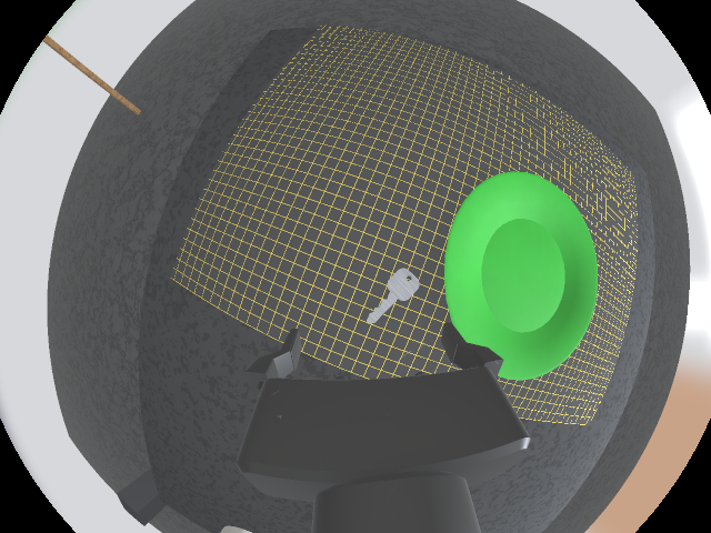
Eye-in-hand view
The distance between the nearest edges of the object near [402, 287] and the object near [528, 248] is 0.9 inches.
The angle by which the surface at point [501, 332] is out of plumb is 67 degrees.
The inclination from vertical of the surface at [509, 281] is 90 degrees.
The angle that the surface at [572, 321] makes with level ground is 26 degrees.
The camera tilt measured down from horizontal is 85 degrees.
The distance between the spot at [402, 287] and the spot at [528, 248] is 4.9 inches.
